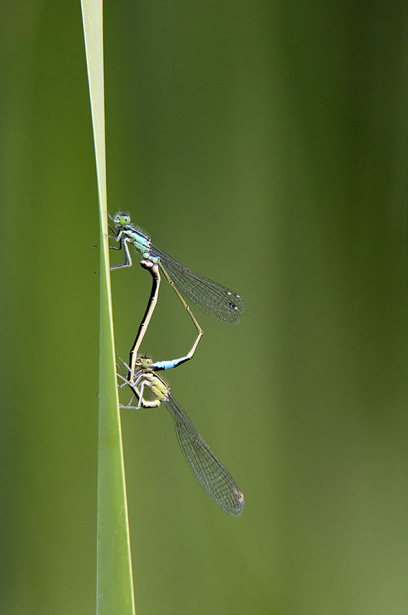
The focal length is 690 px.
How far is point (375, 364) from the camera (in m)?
0.129
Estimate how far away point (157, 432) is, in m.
0.113
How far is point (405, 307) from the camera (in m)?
0.130
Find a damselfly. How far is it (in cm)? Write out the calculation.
Pixel: (185, 437)
Opposite edges: (122, 361), (240, 512)
Apparent size = √((240 - 122)² + (512 - 361)²) = 192 px
Physical size ≈ 2.8 cm
Depth = focal length × physical size / apparent size = 690 × 2.8 / 192 = 10.1 cm
